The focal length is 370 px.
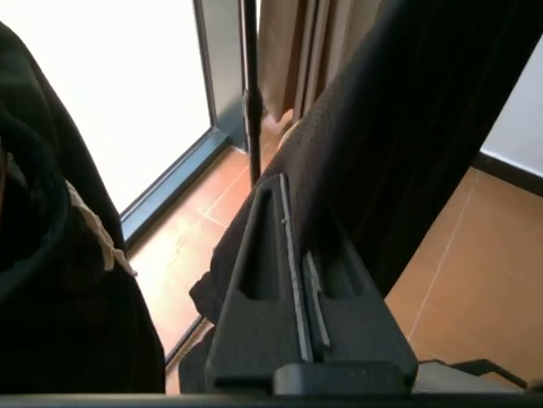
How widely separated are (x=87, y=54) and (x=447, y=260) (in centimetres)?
129.4

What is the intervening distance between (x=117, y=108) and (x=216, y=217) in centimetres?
52.2

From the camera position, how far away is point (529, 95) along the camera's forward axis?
3.969 feet

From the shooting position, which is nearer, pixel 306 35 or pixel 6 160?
pixel 6 160

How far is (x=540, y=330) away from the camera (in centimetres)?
116.9

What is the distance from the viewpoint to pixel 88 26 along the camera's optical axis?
882 millimetres

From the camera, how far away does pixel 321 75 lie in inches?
55.61

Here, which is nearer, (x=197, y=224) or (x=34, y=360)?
(x=34, y=360)

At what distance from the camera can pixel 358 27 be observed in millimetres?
1280

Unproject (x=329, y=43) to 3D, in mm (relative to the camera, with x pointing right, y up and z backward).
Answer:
(206, 573, -1306)

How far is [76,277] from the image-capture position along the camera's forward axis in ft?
1.011

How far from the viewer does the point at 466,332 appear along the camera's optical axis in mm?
1164

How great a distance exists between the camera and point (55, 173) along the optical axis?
0.254 m

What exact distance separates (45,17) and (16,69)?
0.599 m

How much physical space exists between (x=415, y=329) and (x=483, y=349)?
20.6 centimetres

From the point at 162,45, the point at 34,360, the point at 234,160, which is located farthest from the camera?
the point at 234,160

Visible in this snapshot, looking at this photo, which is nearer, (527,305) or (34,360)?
(34,360)

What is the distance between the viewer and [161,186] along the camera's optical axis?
55.60 inches

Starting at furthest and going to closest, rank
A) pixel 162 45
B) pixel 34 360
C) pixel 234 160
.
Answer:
pixel 234 160 > pixel 162 45 > pixel 34 360

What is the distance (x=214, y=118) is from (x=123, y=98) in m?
0.433

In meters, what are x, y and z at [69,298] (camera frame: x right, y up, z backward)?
(-0.171, -0.080, -0.302)

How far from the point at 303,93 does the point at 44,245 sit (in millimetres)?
1376

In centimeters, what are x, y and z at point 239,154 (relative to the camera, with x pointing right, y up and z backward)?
(-14.0, 21.3, -156.6)
